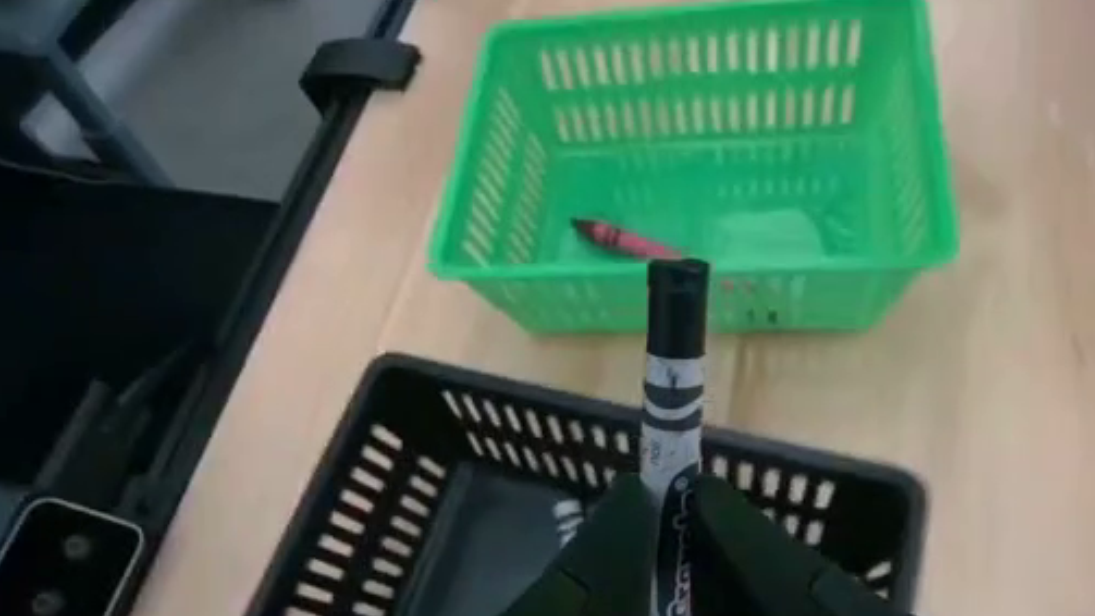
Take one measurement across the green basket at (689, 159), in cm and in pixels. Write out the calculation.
True size ~ 15.0 cm
Opposite edges: (443, 198), (945, 149)
Apparent size = sqrt((945 - 443)**2 + (198 - 149)**2) = 504 px
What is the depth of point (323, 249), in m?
0.302
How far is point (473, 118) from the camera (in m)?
0.239
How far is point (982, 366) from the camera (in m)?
0.226
